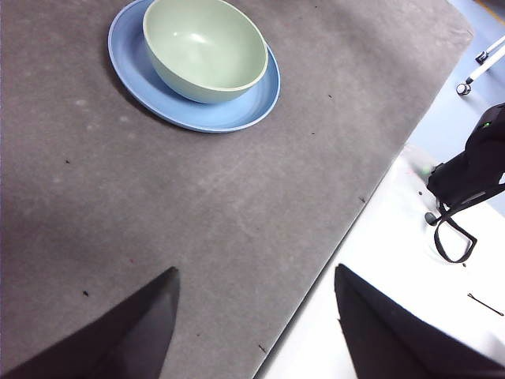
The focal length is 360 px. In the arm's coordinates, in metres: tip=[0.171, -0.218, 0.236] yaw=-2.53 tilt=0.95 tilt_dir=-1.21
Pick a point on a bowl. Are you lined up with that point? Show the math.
Bowl: at (206, 46)
Where the gripper would land if lowered vertically: (177, 355)
Offset right in the image ≈ -0.008 m, after correcting for the viewing angle (in raw pixels, the point is right of the landing spot)
Offset up in the image ≈ 0.356 m
Image right, in the arm's axes = (cos(yaw), sin(yaw)) = (cos(-2.53), sin(-2.53)) = (-0.819, -0.574)
Image up, in the arm's axes = (-sin(yaw), cos(yaw)) = (0.574, -0.819)
Move = offset right × image right + offset up × image up = -0.008 × (-0.819, -0.574) + 0.356 × (0.574, -0.819) = (0.211, -0.287) m
Target = tip + move = (0.171, -0.218) + (0.211, -0.287) = (0.382, -0.505) m
Distance to move = √(0.211² + (-0.287)²) = 0.356 m
Lined up (within 0.02 m)? 0.356 ≥ 0.02, so no
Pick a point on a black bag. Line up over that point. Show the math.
Black bag: at (473, 161)
Where the gripper would land if lowered vertically: (177, 355)
Offset right in the image ≈ 0.320 m
Offset up in the image ≈ 0.216 m
Image right, in the arm's axes = (cos(yaw), sin(yaw)) = (cos(-2.53), sin(-2.53)) = (-0.819, -0.574)
Image up, in the arm's axes = (-sin(yaw), cos(yaw)) = (0.574, -0.819)
Move = offset right × image right + offset up × image up = 0.320 × (-0.819, -0.574) + 0.216 × (0.574, -0.819) = (-0.138, -0.361) m
Target = tip + move = (0.171, -0.218) + (-0.138, -0.361) = (0.033, -0.579) m
Distance to move = √((-0.138)² + (-0.361)²) = 0.386 m
Lined up to begin with (within 0.02 m)? 0.386 ≥ 0.02, so no
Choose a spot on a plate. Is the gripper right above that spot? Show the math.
Plate: at (236, 115)
Where the gripper would land if lowered vertically: (177, 355)
Offset right in the image ≈ 0.038 m
Offset up in the image ≈ 0.263 m
Image right, in the arm's axes = (cos(yaw), sin(yaw)) = (cos(-2.53), sin(-2.53)) = (-0.819, -0.574)
Image up, in the arm's axes = (-sin(yaw), cos(yaw)) = (0.574, -0.819)
Move = offset right × image right + offset up × image up = 0.038 × (-0.819, -0.574) + 0.263 × (0.574, -0.819) = (0.120, -0.237) m
Target = tip + move = (0.171, -0.218) + (0.120, -0.237) = (0.291, -0.455) m
Distance to move = √(0.120² + (-0.237)²) = 0.266 m
Lined up (within 0.02 m)? 0.266 ≥ 0.02, so no
